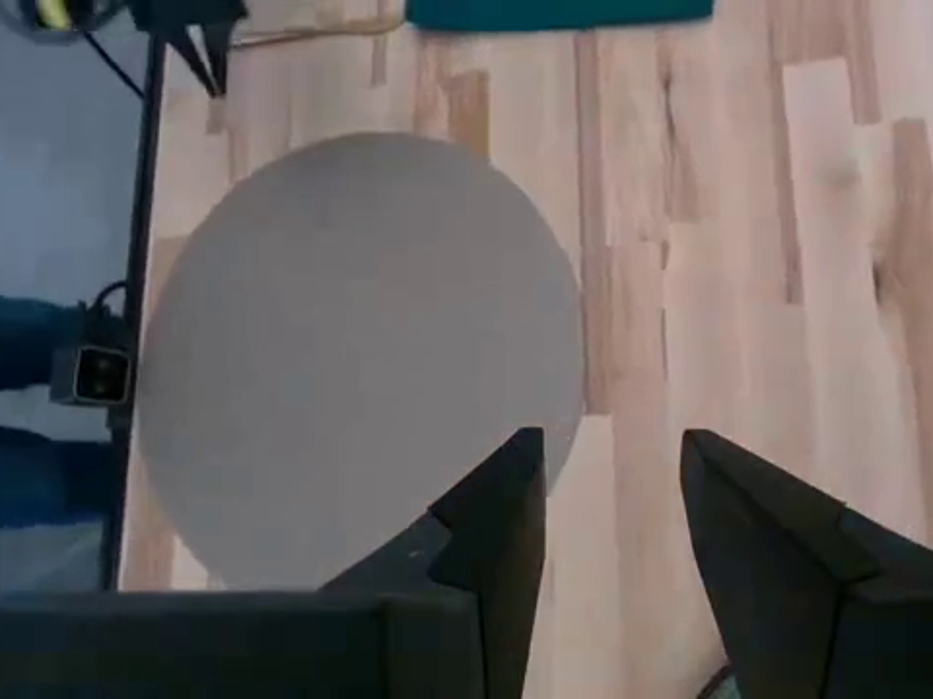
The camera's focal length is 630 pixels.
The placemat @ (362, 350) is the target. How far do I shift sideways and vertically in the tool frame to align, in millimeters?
162 millimeters to the left, 115 millimeters down
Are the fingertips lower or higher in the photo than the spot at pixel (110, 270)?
lower
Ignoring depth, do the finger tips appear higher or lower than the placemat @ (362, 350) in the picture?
lower
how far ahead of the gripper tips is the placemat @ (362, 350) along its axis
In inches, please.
14.1 inches
